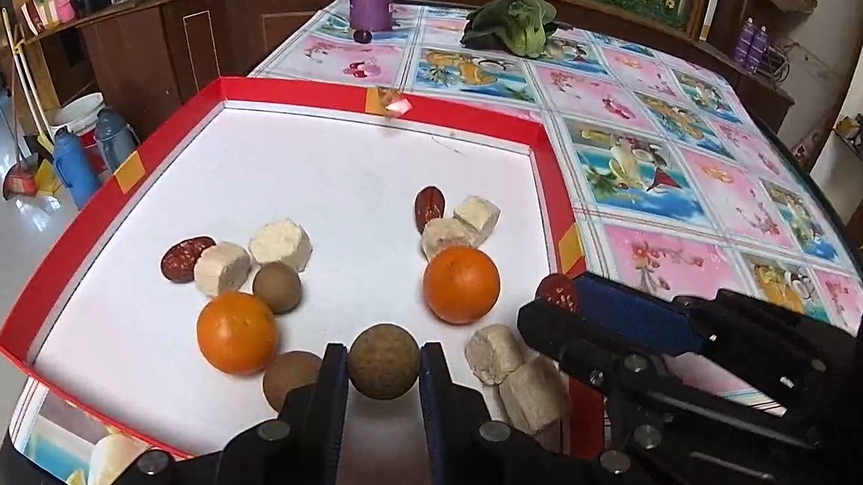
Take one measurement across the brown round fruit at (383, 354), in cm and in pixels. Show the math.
Actual span ≈ 2.3 cm
Endpoints: (383, 324), (383, 399)
Span in the image = 399 - 324 = 75 px
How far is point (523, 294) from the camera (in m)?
0.194
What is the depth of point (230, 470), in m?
0.064
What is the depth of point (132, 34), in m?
1.075
